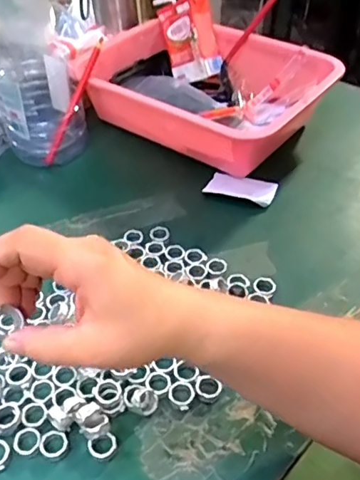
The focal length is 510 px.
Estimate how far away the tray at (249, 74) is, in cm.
66.4
